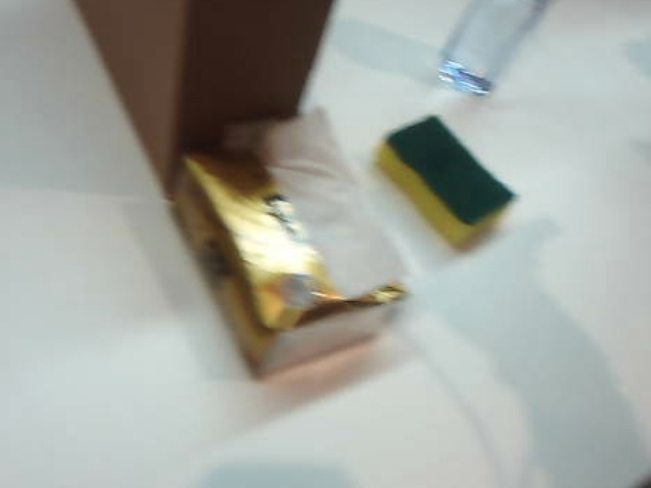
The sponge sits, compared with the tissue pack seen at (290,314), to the right in the photo.
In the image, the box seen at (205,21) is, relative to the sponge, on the left.
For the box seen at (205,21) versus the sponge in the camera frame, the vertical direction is up.
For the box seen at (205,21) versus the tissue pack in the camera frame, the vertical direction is up.
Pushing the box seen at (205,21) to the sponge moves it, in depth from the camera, farther
